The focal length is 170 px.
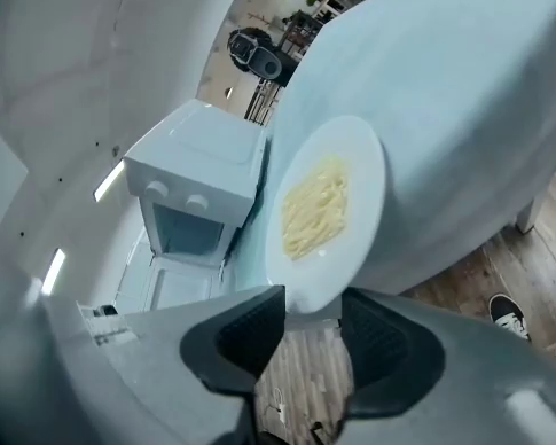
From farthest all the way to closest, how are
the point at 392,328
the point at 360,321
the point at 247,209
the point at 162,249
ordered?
1. the point at 162,249
2. the point at 247,209
3. the point at 360,321
4. the point at 392,328

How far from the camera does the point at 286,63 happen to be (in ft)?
4.829

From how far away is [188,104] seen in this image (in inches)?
15.27

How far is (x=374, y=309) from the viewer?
7.0 cm

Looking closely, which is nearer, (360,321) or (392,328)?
(392,328)

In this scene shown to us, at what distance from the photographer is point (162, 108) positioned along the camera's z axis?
3.061 m

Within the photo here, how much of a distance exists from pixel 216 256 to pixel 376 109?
61.5cm

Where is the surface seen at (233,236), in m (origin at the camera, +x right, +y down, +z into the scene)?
(-0.134, 0.044, 0.526)

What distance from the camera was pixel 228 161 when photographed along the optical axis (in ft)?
1.124

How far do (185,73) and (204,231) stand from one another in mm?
3848

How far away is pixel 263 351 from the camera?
8.9 cm

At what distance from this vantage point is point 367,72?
4.31 inches

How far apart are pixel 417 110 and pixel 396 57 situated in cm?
6.9

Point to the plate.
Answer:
(323, 205)

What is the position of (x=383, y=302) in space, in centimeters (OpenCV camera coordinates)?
(5.0, 4.2, 7.3)

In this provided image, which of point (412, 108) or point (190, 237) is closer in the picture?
point (412, 108)

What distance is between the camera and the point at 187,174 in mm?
281

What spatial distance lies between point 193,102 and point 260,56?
5.918ft
